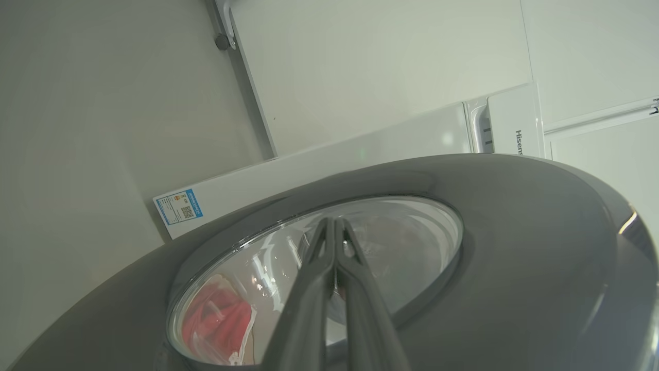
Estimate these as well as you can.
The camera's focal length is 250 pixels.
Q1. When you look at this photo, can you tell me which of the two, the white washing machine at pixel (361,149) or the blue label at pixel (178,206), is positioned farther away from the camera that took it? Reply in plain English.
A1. Seen from the camera, of the white washing machine at pixel (361,149) and the blue label at pixel (178,206) the further one is the blue label.

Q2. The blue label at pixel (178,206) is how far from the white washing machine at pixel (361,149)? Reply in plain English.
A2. Measured in 3D, the distance from the white washing machine at pixel (361,149) to the blue label at pixel (178,206) is 425 millimeters.

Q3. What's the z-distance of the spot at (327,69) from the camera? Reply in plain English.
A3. The spot at (327,69) has a depth from the camera of 973 millimeters.

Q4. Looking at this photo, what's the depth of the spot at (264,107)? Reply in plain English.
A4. Relative to the camera, the spot at (264,107) sits at a depth of 1064 millimeters.

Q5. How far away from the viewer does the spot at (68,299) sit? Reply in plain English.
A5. The camera sees the spot at (68,299) at a depth of 373 millimeters.

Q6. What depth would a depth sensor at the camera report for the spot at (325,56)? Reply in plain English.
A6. The spot at (325,56) sits 959 millimeters from the camera.

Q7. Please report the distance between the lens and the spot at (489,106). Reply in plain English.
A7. Looking through the camera, the spot at (489,106) is about 402 millimeters away.

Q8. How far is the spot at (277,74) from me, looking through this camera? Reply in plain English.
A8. The estimated depth of the spot at (277,74) from the camera is 1012 millimeters.

